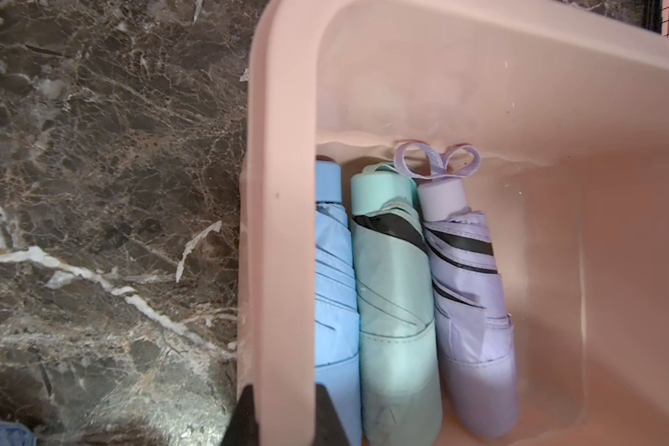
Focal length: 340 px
sideways move needed to align with the storage box located at column 667, row 414? Round it. Use a full sentence.
The left/right gap between the gripper fingers and the storage box located at column 667, row 414 measures 23 centimetres right.
Tell me the up/down offset of the storage box located at column 667, row 414 relative to the end effector's line of sight in the wrist image. Round it. Use a full sentence.
The up/down offset of the storage box located at column 667, row 414 from the tool axis, in the end effector's frame, is 11 centimetres down.
remaining fingertip advance to the storage box located at column 667, row 414? Round it. Use a full sentence.
Projected onto the approach axis, the distance from the fingertips to the storage box located at column 667, row 414 comes to 7 centimetres.
